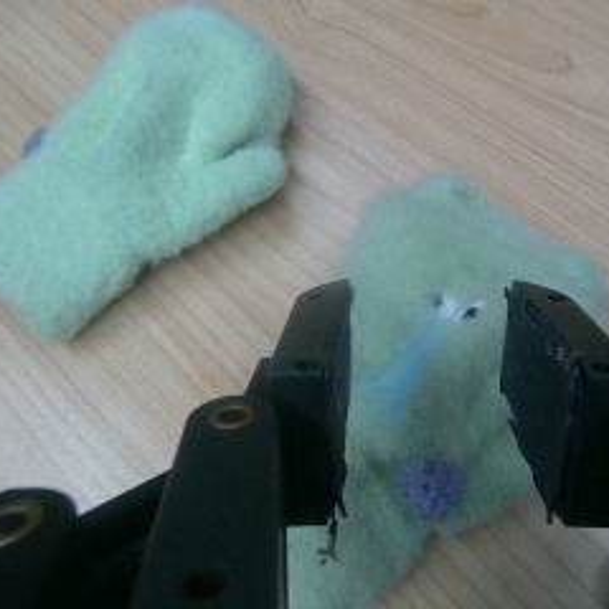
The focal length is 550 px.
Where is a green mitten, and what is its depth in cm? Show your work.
Position in the image: (156, 158)
Endpoints: (7, 304), (267, 44)
Apparent size = √((267 - 7)² + (304 - 44)²) = 368 px
Real size ≈ 10.9 cm
Depth = focal length × real size / apparent size = 550 × 10.9 / 368 = 16.3 cm
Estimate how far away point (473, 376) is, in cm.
13.7
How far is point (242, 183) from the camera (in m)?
0.163
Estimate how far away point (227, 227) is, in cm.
17.9
